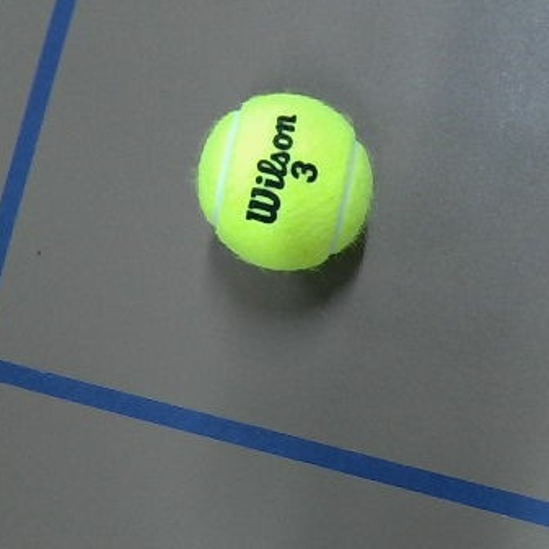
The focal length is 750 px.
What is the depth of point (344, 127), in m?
0.288
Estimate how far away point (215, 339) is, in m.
0.337
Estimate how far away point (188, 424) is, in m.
0.336
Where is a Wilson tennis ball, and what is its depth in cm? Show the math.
Location: (284, 165)
Edges: (237, 109), (333, 253)
Apparent size = sqrt((333 - 237)**2 + (253 - 109)**2) = 173 px
Real size ~ 6.5 cm
Distance = focal length * real size / apparent size = 750 * 6.5 / 173 = 28.2 cm
